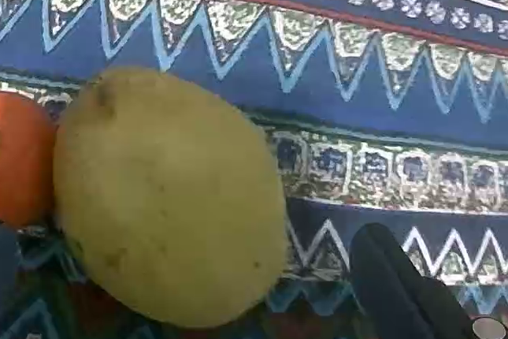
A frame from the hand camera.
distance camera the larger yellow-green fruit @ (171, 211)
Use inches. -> 4.6 in
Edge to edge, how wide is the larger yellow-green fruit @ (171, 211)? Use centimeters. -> 6.1 cm
